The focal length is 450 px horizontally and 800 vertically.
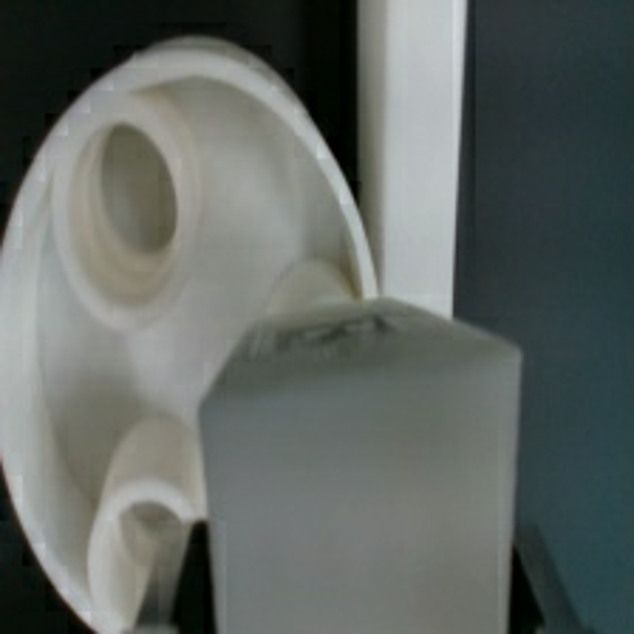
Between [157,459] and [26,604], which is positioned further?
[26,604]

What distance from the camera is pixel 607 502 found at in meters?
0.193

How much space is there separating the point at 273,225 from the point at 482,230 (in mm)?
75

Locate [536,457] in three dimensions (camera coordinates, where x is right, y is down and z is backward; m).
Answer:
(0.087, 0.033, -0.182)

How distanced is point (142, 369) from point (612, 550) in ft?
0.659

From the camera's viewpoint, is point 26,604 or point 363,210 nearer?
point 363,210

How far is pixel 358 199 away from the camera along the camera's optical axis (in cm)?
13.9

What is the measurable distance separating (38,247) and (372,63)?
0.094m

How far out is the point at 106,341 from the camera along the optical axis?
0.134m

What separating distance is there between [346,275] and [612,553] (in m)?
0.155

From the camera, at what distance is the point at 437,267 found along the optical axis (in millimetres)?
124

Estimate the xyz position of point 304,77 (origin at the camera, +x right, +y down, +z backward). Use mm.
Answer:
(-5, -40, -137)

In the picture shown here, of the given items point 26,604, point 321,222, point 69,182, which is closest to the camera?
point 69,182

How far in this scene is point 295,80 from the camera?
0.449ft

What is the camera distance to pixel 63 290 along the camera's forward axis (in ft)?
0.421

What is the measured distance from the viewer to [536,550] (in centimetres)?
8.1

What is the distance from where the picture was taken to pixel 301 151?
0.128 meters

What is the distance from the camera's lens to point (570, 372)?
0.577 ft

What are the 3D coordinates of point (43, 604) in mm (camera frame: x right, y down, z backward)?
(-99, 59, -160)

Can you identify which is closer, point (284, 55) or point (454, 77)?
point (454, 77)

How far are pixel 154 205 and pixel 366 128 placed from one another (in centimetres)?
6.3

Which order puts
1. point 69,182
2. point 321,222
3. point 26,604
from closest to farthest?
point 69,182 → point 321,222 → point 26,604

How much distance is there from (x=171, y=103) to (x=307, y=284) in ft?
0.152
